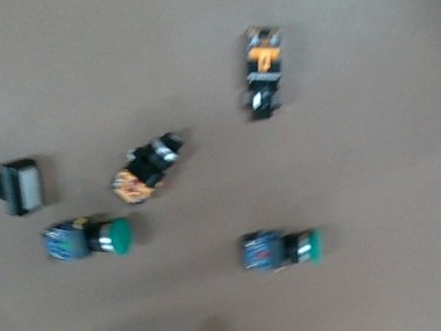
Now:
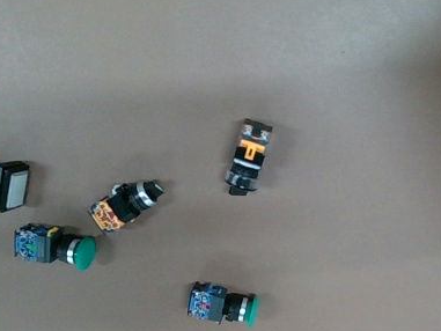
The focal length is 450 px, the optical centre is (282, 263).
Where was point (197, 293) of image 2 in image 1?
[251, 243]
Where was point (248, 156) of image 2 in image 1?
[262, 67]
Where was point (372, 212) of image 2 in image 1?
[414, 93]
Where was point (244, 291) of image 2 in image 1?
[299, 227]
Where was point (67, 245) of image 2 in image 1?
[100, 233]
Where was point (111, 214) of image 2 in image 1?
[136, 182]
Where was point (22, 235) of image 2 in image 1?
[51, 236]
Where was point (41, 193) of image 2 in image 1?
[56, 186]
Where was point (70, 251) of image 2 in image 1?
[104, 238]
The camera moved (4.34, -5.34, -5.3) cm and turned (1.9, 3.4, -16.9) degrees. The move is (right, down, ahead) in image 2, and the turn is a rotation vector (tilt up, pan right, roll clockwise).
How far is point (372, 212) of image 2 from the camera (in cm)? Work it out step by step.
In image 1: (414, 93)
Lens distortion: small
Without the rotation = (414, 93) rotated by (-1.9, -3.4, 16.9) degrees = (425, 153)
Disparity in y = 153 - 212 = -59 px
Pixels from centre = 153 - 263 = -110 px
Depth = (focal length × move down - pixels from centre × move ahead) / disparity = (450 × (-5.34) - (-110) × (-5.3)) / (-59) = (-2403 - 583) / (-59) = -2986 / (-59) = 50.6 cm
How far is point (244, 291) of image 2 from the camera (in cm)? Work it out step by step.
In image 1: (299, 227)
Lens distortion: small
Without the rotation = (299, 227) rotated by (-1.9, -3.4, 16.9) degrees = (280, 244)
Disparity in y = 244 - 291 = -47 px
Pixels from centre = 244 - 263 = -19 px
Depth = (focal length × move down - pixels from centre × move ahead) / disparity = (450 × (-5.34) - (-19) × (-5.3)) / (-47) = (-2403 - 100.7) / (-47) = -2503.7 / (-47) = 53.3 cm
